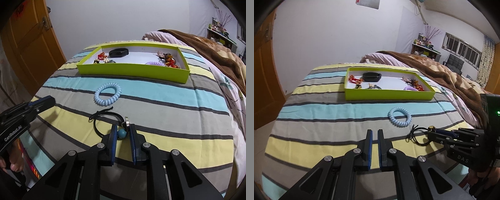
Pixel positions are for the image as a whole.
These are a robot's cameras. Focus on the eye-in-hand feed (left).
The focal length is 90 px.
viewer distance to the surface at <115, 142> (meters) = 0.089
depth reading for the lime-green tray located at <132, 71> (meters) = 0.192
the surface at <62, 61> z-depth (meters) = 0.841
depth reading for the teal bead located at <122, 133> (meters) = 0.120
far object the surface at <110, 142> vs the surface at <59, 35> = surface at <59, 35>
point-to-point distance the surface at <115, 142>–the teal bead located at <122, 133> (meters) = 0.031
